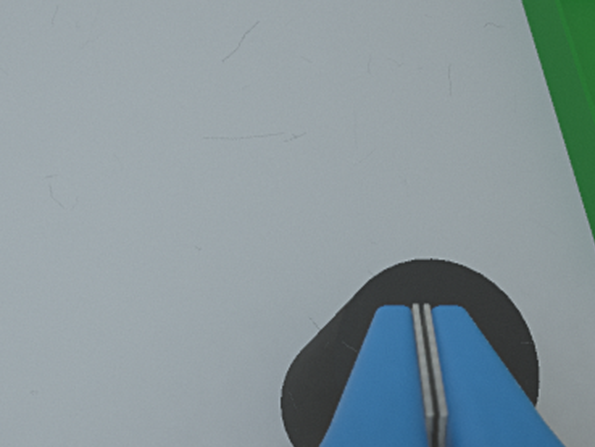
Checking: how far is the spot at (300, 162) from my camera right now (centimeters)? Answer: 24.2 cm.
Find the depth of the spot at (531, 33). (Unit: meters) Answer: 0.282 m.
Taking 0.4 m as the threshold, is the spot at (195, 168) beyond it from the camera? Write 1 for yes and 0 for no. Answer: 0
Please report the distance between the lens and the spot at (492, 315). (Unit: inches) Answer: 5.9 in.
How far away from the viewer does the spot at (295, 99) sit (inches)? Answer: 9.9 in.
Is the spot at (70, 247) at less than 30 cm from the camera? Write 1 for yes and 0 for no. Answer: 1
